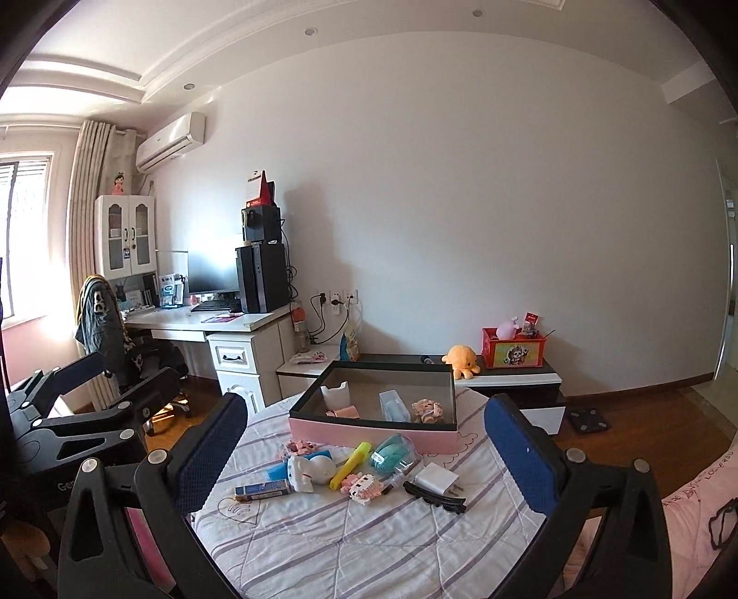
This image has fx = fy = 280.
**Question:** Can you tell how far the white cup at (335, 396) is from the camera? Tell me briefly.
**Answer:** Estimated at 53.6 centimetres.

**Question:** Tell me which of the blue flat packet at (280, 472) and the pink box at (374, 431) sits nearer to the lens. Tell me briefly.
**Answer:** I'd say the blue flat packet.

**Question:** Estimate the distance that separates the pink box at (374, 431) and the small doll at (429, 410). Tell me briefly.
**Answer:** roughly 10.9 centimetres

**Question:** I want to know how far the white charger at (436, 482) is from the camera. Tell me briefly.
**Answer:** Its depth is about 32.3 centimetres.

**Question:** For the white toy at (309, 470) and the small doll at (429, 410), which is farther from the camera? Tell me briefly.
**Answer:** The small doll sits farther back.

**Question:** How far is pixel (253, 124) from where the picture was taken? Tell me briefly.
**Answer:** About 158.6 centimetres from the camera.

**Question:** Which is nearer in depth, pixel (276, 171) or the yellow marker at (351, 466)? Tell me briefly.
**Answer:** Should be the yellow marker at (351, 466).

